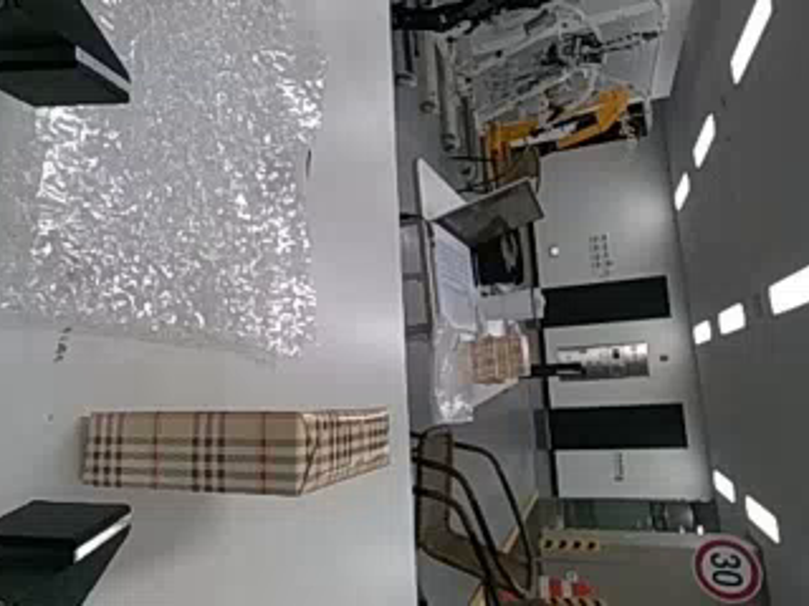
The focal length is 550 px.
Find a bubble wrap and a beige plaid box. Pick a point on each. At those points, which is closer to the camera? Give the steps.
Bubble wrap: at (152, 251), depth: about 27.8 cm
Beige plaid box: at (254, 453), depth: about 20.7 cm
Comparison: 20.7 < 27.8
Closer: beige plaid box
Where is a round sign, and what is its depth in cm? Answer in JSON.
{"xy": [726, 569], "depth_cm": 409.3}
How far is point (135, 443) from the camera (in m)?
0.228
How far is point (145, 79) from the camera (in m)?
0.282
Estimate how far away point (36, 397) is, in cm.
22.7
